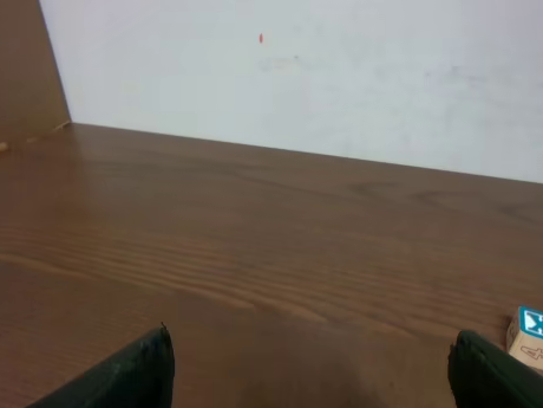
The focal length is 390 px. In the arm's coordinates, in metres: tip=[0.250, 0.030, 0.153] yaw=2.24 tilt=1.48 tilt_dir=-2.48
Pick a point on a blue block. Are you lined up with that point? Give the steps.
Blue block: pixel (538, 325)
Spot straight below the gripper: below the picture
Gap right in the picture ≈ 0.183 m
Gap up in the picture ≈ 0.140 m
Picture right, in the arm's axes = (cos(yaw), sin(yaw)) = (cos(2.24), sin(2.24)) = (-0.620, 0.784)
Picture up, in the arm's axes = (-sin(yaw), cos(yaw)) = (-0.784, -0.620)
Move = gap right · picture right + gap up · picture up = 0.183 · (-0.620, 0.784) + 0.140 · (-0.784, -0.620) = (-0.223, 0.057) m
Goal = tip + move = (0.250, 0.030) + (-0.223, 0.057) = (0.027, 0.087) m
Distance to move = √((-0.223)² + 0.057²) = 0.230 m
Lined up (within 0.02 m)? 0.230 ≥ 0.02, so no
